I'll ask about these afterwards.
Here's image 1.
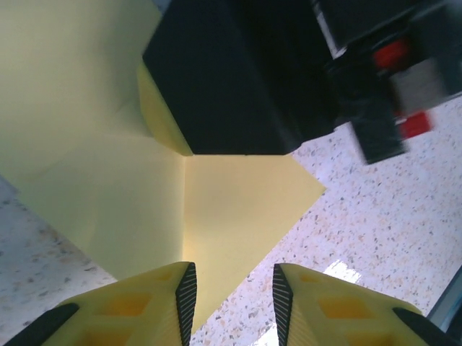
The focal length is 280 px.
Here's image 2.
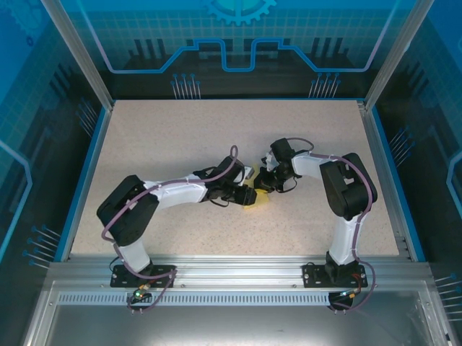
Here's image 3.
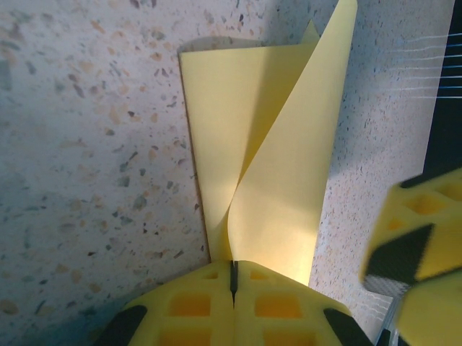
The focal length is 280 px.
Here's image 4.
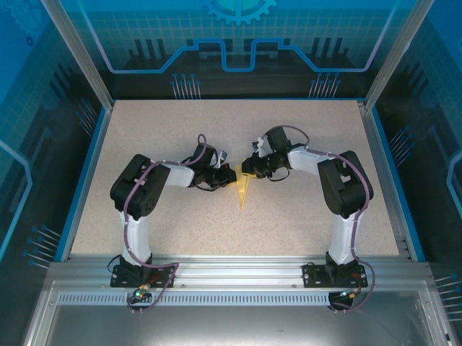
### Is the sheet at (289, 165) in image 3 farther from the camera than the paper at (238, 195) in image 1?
no

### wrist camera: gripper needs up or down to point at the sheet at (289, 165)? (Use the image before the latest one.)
up

